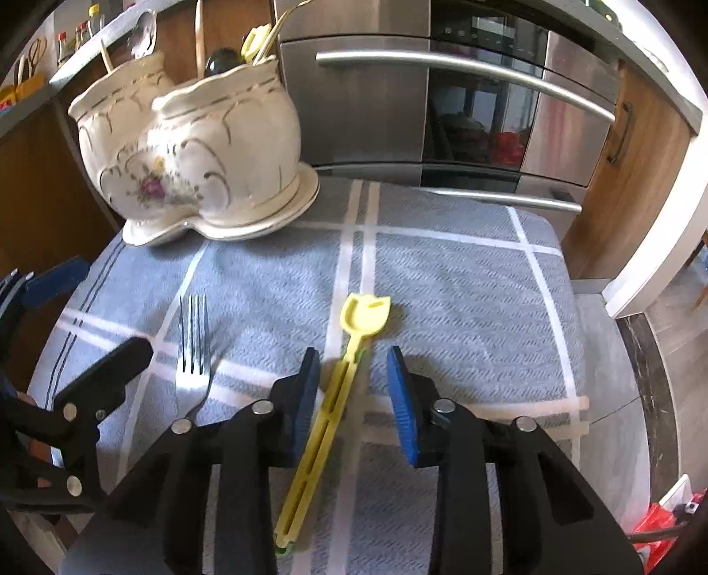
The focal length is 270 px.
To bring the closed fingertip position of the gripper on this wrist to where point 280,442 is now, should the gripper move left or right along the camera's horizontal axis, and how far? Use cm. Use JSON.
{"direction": "left", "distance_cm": 2.1}

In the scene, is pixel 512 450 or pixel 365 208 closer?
pixel 512 450

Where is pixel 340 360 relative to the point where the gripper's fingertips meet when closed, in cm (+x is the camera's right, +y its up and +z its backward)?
(-0.6, 0.3, 0.1)

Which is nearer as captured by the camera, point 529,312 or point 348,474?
point 348,474

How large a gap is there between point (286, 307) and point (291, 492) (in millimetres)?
98

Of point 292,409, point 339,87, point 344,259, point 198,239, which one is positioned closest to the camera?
point 292,409

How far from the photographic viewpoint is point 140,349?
0.286 ft

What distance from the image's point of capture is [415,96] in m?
0.307

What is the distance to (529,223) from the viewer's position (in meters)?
0.184

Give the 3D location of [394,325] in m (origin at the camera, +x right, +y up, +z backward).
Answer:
(0.022, -0.019, -0.139)

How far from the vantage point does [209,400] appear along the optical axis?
0.118 meters

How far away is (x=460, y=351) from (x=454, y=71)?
37.4cm

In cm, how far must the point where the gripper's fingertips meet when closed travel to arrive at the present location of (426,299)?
5.5

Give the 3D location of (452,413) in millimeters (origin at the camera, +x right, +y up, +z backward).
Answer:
(31, -37, -73)

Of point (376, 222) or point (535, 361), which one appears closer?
point (535, 361)

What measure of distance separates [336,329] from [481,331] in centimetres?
7.8

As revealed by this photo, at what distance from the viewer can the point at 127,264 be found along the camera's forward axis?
0.605 ft

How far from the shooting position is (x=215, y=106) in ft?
0.328

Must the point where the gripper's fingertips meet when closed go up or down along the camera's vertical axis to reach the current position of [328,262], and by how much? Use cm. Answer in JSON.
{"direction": "up", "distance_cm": 5.3}

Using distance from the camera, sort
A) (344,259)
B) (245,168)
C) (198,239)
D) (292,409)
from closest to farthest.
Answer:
(292,409) → (245,168) → (344,259) → (198,239)

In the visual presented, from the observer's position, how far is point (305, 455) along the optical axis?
9.8cm

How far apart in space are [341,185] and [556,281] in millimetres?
183

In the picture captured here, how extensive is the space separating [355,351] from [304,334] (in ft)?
0.099

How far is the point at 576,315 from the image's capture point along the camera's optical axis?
0.434ft

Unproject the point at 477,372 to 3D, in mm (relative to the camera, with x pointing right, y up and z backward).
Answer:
(63, -41, -120)

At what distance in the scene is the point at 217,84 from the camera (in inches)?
3.59

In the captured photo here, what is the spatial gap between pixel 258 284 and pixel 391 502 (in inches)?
5.50
